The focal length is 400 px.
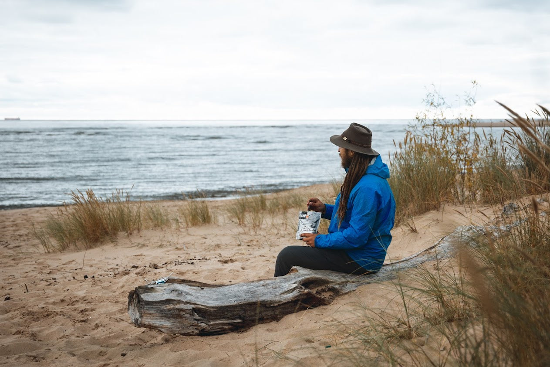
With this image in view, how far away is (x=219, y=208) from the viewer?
35.6 ft

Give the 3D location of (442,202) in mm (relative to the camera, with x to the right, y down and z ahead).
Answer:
(2753, 305, 6621)

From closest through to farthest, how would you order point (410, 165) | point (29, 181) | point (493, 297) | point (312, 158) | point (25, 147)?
1. point (493, 297)
2. point (410, 165)
3. point (29, 181)
4. point (312, 158)
5. point (25, 147)

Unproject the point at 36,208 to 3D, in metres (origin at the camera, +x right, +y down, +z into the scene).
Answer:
(-7.15, 0.75, 12.07)

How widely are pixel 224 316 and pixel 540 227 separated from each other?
102 inches

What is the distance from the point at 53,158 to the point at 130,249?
23.1 metres

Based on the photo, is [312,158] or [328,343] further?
[312,158]

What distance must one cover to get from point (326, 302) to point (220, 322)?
0.97 metres

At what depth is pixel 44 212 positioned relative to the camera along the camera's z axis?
1126cm

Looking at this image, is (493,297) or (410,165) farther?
(410,165)

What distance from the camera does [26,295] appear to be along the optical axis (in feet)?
15.6

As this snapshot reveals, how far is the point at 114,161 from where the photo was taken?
25.6 m

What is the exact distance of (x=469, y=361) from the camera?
1.90 metres

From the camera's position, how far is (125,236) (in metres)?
7.51

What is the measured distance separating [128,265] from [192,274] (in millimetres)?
1306

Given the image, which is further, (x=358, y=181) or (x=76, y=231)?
(x=76, y=231)

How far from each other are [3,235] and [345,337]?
8508 mm

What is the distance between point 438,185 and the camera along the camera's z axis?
6461 mm

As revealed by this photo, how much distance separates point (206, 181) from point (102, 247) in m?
11.0

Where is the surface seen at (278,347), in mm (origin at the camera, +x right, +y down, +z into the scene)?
(23, 1229, 3016)

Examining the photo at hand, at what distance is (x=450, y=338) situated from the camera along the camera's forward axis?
2.37 metres

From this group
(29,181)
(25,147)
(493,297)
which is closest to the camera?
(493,297)

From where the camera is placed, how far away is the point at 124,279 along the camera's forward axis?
5.21 m
